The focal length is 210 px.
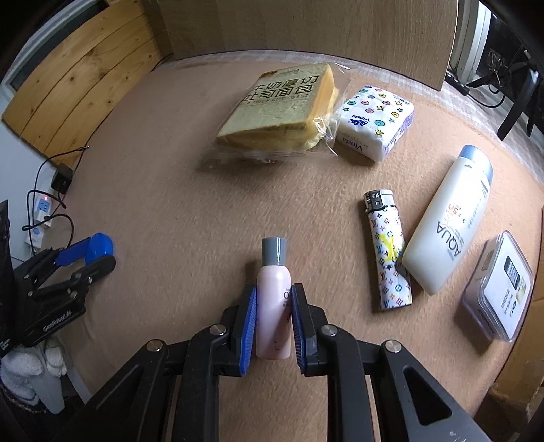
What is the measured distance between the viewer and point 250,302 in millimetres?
100

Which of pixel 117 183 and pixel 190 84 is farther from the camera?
pixel 190 84

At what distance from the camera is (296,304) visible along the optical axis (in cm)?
9.9

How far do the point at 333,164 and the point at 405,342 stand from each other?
0.485 feet

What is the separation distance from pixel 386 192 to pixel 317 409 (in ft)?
0.54

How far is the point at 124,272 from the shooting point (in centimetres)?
17.2

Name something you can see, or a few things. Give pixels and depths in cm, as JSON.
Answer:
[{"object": "pink bottle", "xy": [274, 306], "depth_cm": 11.1}, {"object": "counter", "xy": [170, 204], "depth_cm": 18.2}]

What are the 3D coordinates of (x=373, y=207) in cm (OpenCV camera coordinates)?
(7.0, -1.9, 13.3)

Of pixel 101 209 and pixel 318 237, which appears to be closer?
pixel 318 237

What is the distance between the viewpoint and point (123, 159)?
0.764 ft

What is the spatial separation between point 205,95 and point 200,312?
0.27 metres

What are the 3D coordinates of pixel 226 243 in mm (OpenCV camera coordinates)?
(-35, 7, 158)

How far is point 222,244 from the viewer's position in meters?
0.16

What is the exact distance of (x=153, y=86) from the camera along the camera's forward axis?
304 millimetres

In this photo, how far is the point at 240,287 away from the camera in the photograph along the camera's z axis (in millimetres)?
145

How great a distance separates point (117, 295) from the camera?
16.6 centimetres

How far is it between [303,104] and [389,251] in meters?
0.12

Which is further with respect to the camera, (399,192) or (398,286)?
(399,192)
